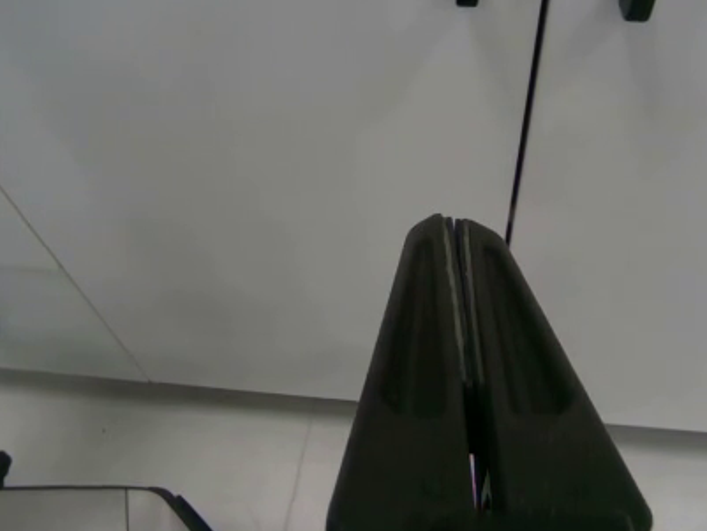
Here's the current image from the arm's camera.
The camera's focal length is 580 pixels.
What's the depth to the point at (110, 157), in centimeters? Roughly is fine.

42 centimeters

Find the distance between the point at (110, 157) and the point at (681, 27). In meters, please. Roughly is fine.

0.37 meters

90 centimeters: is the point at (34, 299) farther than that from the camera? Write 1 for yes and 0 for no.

0

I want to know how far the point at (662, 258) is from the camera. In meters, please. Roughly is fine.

0.44 meters

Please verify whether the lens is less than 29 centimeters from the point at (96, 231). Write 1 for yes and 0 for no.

0

